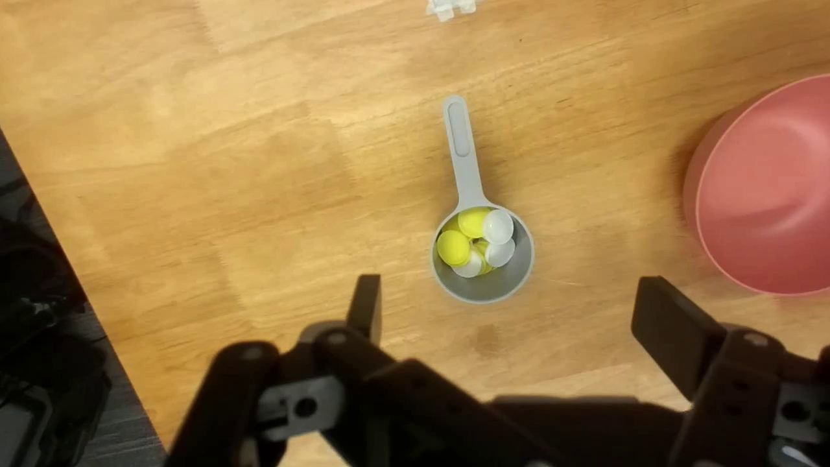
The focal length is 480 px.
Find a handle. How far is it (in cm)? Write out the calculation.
Position in the image: (456, 115)
Edges: (457, 95), (474, 206)
Span in the image = √((474 − 457)² + (206 − 95)²) = 112 px
Physical span ≈ 8.6 cm
Depth = focal length × physical span / span in the image = 480 × 8.6 / 112 = 36.9 cm
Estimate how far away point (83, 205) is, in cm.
45.3
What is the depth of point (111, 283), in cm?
47.6
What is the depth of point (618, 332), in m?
0.473
